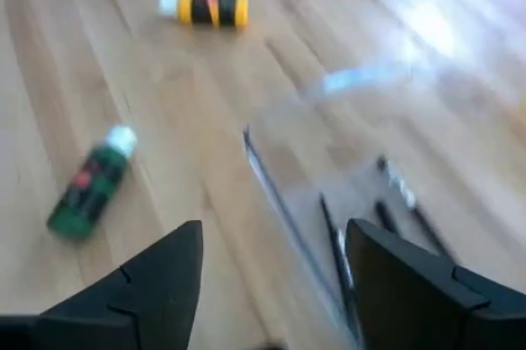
[request] Does a tool sliding straight from the yellow bottle near <197, 7> to the green bottle near <94, 184> move toward the image's right edge?
[reply] no
[request] If rows were numbered upward starting from the bottom edge, which of the yellow bottle near <197, 7> or the green bottle near <94, 184> would be in a lower-numbered row?
[reply] the green bottle
[request] If a laser dot intended for the green bottle near <94, 184> fell on the yellow bottle near <197, 7>, would the dot be off to the left or right of where it should be?
[reply] right
